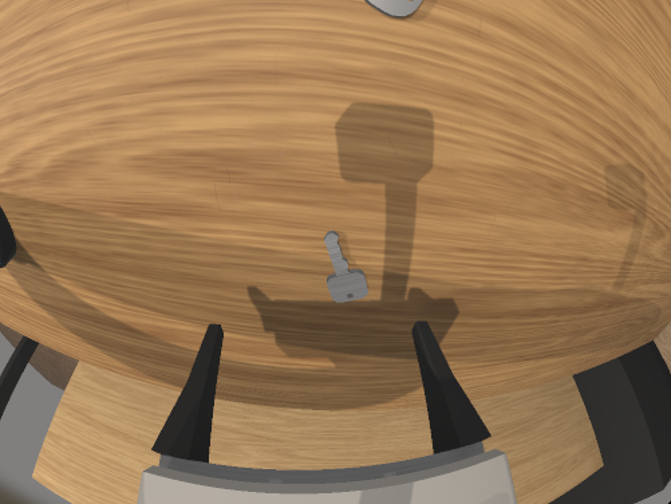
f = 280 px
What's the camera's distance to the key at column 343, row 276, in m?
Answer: 0.159 m, roughly.
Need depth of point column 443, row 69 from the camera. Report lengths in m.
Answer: Estimated at 0.095 m.
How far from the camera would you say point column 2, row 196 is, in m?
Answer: I'd say 0.102 m.
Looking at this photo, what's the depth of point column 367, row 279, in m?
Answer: About 0.167 m.
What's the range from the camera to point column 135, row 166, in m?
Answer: Point column 135, row 166 sits about 0.111 m away.
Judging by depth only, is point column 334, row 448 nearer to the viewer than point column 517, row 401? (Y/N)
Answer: Y
